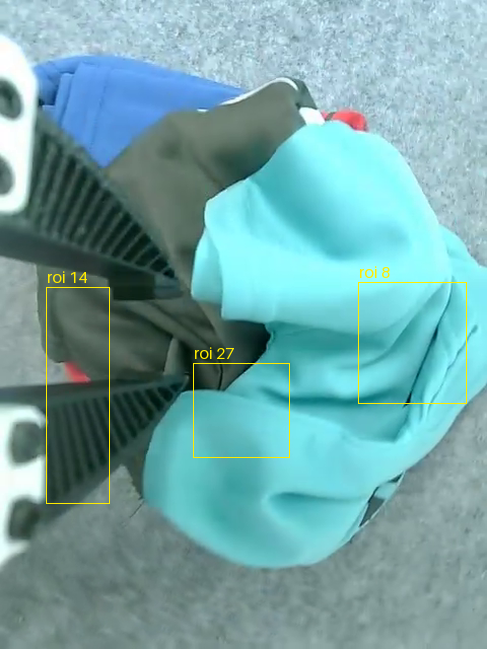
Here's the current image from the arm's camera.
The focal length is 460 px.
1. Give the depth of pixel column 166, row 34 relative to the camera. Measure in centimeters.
Pixel column 166, row 34 has a depth from the camera of 29.5 centimetres.
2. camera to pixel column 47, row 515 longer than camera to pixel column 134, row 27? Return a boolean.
false
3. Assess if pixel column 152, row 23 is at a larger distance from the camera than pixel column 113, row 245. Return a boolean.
true
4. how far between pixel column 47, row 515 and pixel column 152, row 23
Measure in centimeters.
From pixel column 47, row 515 to pixel column 152, row 23 it is 30.9 centimetres.
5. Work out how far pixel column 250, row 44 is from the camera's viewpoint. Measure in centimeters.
The scene depth at pixel column 250, row 44 is 28.7 centimetres.
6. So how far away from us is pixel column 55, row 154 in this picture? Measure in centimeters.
From where the picture was taken, pixel column 55, row 154 is about 8.4 centimetres away.
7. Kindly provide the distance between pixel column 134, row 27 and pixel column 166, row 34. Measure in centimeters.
A straight line from pixel column 134, row 27 to pixel column 166, row 34 would be 2.2 centimetres long.
